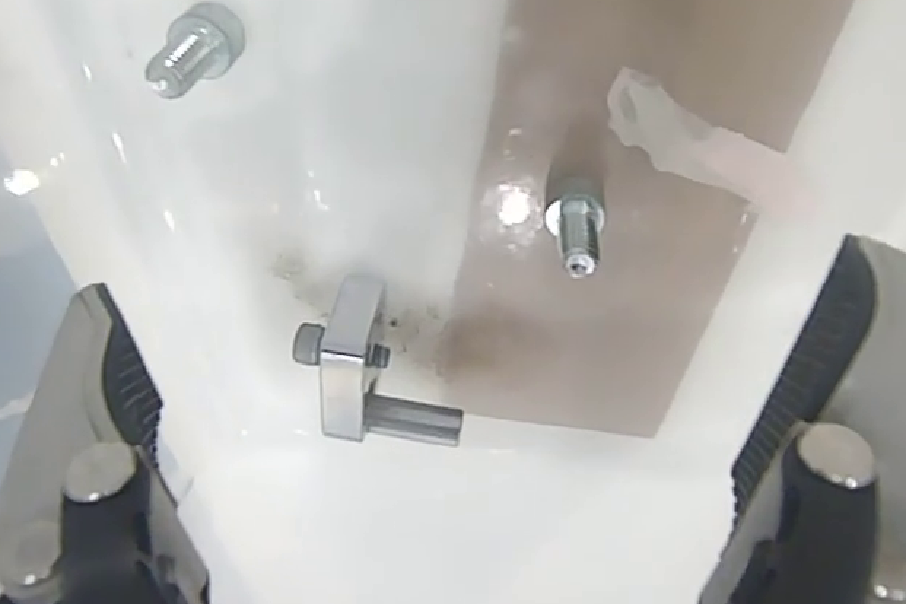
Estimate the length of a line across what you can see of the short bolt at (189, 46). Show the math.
True size: about 1.2 cm
Edges: (169, 26), (219, 76)
Apparent size = sqrt((219 - 169)^2 + (76 - 26)^2) = 71 px
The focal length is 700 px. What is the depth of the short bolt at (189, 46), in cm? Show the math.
Distance = focal length * true size / apparent size = 700 * 1.2 / 71 = 11.8 cm
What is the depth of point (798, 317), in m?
0.17
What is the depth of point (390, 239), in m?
0.16
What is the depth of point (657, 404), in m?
0.19
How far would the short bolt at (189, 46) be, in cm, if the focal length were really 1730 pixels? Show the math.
Distance = focal length * true size / apparent size = 1730 * 1.2 / 71 = 29.2 cm
